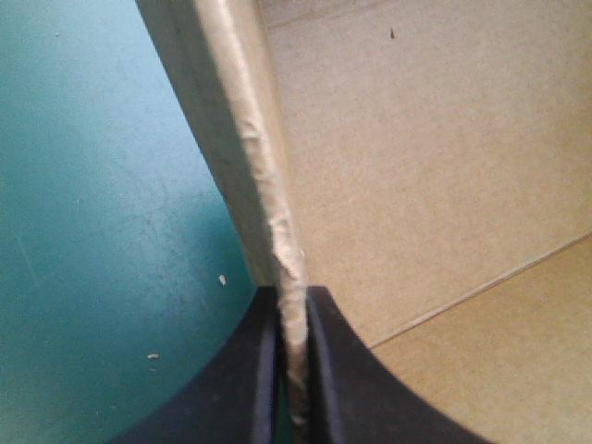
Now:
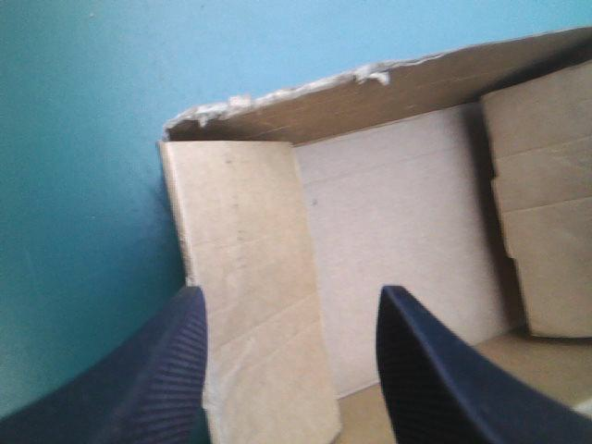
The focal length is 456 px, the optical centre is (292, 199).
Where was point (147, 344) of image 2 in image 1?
on the gripper
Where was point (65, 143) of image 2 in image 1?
[46, 127]
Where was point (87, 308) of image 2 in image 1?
[78, 278]
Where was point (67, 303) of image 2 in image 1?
[59, 275]
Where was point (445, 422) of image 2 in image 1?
on the gripper
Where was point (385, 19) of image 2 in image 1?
out of view
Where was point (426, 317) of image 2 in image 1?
on the gripper
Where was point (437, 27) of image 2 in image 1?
out of view
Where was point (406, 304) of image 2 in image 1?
on the gripper
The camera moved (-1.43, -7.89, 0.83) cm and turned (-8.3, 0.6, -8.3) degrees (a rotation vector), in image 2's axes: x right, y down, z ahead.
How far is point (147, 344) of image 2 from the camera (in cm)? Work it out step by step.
Match in image 1: it moves with the camera, so can't triangulate
Depth ≈ 8.7 cm
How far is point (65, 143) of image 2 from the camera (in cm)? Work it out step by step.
Match in image 1: (46, 127)
Lens distortion: small
Corrected for the turn = (46, 127) rotated by (8.3, -0.6, 8.3) degrees = (48, 19)
Shift in y = 19 - 143 = -124 px
Pixels from centre = 19 - 199 = -180 px
Depth = (focal length × move down - pixels from centre × move ahead) / shift = (456 × (-7.89) - (-180) × 0.83) / (-124) = (-3597.84 - (-149.4)) / (-124) = -3448.44 / (-124) = 27.8 cm
